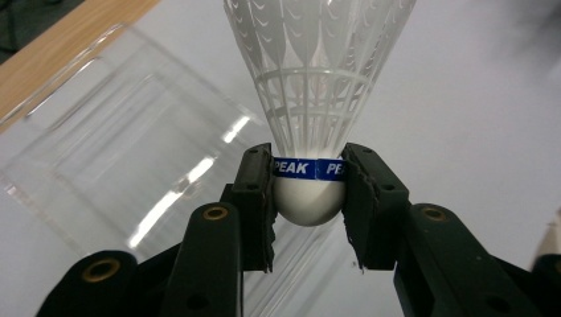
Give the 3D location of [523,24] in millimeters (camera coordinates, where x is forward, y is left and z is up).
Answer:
(359, -305, 169)

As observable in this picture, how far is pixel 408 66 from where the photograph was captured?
1.110 ft

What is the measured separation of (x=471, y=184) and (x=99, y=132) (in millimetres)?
399

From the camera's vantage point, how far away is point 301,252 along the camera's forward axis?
0.278m

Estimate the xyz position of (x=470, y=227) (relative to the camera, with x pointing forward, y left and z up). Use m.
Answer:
(0.290, -0.193, -0.071)

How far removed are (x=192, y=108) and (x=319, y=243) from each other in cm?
19.5

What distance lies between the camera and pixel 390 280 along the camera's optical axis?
0.896ft

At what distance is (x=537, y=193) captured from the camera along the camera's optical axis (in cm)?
30.2

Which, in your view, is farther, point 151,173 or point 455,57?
point 455,57

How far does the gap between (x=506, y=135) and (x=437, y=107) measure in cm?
8.1

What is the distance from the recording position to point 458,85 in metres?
0.333

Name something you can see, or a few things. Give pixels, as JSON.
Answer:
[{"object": "blue band", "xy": [297, 169]}]

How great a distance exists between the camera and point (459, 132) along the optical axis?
0.318 m

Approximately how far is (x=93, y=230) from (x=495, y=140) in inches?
17.03

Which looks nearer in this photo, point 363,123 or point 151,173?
point 151,173

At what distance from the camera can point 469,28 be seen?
1.167 feet

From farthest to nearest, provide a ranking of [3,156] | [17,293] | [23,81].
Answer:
[23,81] > [3,156] > [17,293]

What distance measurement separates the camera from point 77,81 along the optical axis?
0.320m
